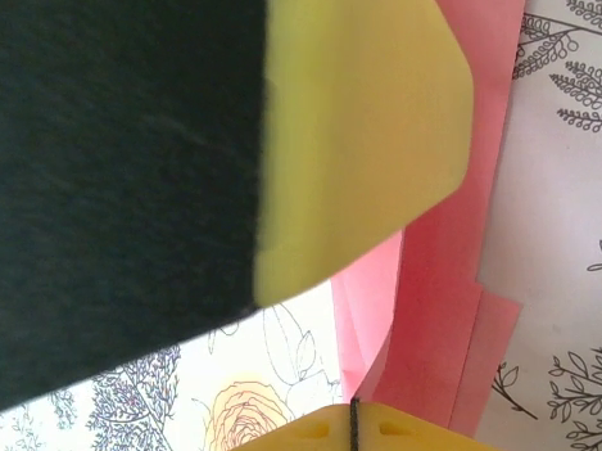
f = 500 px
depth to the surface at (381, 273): 12 centimeters
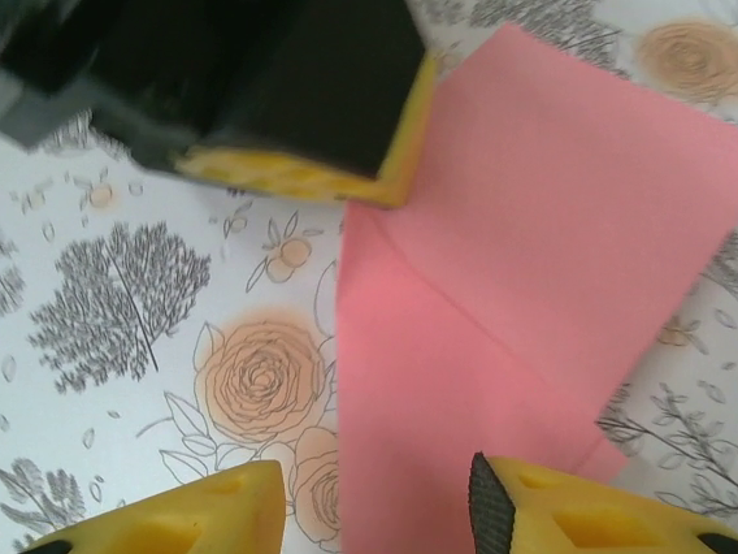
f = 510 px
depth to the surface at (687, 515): 7 centimeters
